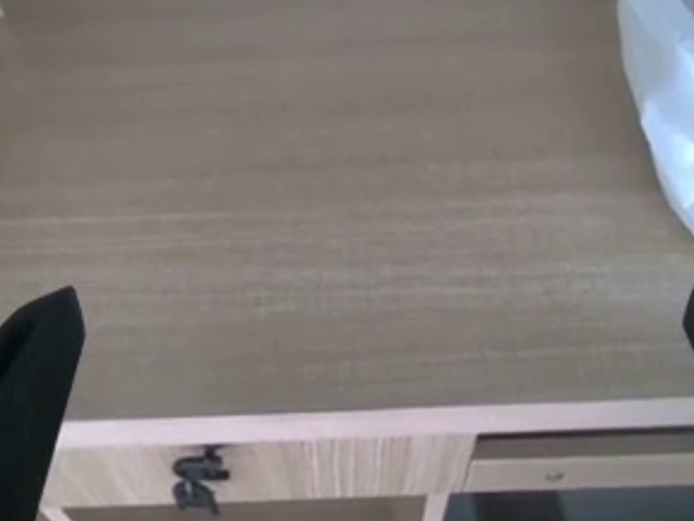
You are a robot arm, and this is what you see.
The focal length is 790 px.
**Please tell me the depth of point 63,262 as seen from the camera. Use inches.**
16.2

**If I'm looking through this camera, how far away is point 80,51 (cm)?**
52.4

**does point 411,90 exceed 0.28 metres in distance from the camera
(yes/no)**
Yes

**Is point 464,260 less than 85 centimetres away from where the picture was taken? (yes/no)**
Yes

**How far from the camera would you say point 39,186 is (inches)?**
17.6

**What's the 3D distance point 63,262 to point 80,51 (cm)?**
17.9

